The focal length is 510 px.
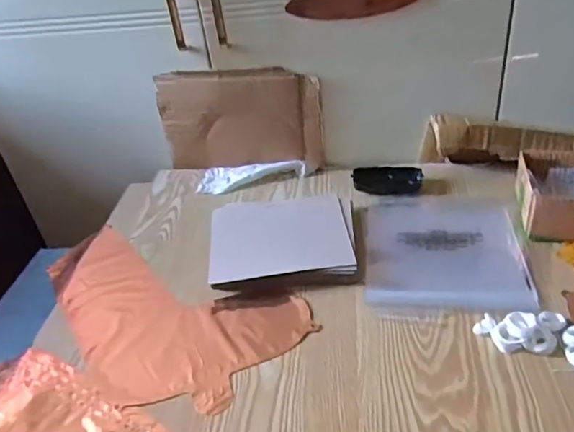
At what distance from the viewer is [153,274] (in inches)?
28.27

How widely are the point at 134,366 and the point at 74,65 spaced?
27.06 inches

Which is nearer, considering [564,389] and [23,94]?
[564,389]

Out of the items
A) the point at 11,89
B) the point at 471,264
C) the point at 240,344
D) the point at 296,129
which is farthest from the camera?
the point at 11,89

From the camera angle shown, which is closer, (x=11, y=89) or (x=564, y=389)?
(x=564, y=389)

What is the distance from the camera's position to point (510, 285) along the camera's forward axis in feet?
2.041

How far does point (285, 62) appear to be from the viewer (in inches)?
32.37

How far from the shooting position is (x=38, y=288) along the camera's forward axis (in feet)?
2.553

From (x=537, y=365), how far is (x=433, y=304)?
132 mm

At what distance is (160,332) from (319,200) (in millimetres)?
304

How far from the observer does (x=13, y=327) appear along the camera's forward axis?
28.83 inches

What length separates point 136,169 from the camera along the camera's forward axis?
3.749ft

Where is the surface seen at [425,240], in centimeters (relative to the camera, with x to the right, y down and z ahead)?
(19.5, 3.5, 71.0)

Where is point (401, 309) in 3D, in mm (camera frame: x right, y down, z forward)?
(140, 114, 616)

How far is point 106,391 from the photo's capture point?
555 millimetres

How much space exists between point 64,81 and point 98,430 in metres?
0.753

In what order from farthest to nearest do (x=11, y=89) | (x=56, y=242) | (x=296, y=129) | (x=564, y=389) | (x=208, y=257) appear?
(x=56, y=242) > (x=11, y=89) > (x=296, y=129) > (x=208, y=257) > (x=564, y=389)

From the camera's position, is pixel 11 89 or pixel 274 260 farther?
pixel 11 89

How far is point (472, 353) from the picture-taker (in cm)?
54.8

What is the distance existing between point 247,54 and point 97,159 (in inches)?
19.71

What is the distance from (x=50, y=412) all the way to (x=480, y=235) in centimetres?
57.6

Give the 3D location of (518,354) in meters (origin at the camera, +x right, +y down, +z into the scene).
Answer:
(0.251, 0.149, 0.542)

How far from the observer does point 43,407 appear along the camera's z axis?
552 mm
